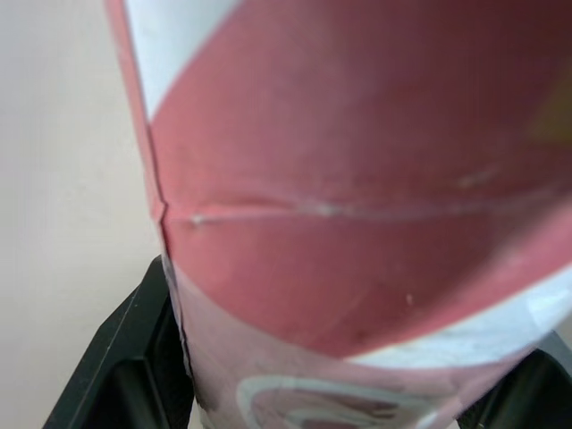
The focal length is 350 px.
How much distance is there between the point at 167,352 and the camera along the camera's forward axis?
0.206 ft

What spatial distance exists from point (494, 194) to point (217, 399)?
2.33 inches

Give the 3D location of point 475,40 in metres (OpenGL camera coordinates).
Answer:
(0.024, 0.022, -0.045)

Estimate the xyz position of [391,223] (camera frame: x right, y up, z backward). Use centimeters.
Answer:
(1.3, -0.1, -4.4)

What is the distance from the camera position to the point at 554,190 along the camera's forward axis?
0.044 metres

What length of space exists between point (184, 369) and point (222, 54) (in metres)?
0.057

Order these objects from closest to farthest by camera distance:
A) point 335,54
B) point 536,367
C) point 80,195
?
point 335,54 < point 536,367 < point 80,195

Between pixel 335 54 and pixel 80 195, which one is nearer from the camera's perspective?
pixel 335 54

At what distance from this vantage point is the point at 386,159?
0.043 meters

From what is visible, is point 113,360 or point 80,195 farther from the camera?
point 80,195

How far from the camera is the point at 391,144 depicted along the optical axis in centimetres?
4.3

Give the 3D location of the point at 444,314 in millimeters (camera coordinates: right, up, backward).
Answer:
(26, -16, -57)

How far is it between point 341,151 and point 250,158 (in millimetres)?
12

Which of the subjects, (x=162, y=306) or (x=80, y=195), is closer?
(x=162, y=306)

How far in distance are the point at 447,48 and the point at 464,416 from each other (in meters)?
0.070

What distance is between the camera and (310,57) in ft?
0.138

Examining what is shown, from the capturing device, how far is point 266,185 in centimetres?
4.7

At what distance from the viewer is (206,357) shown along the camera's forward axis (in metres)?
0.063

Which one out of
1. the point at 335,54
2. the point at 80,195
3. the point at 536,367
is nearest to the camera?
the point at 335,54

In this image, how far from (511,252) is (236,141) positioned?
41 millimetres

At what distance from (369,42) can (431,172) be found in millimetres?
17

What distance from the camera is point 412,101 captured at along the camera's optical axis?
4.1 cm

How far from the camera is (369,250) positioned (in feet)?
0.143
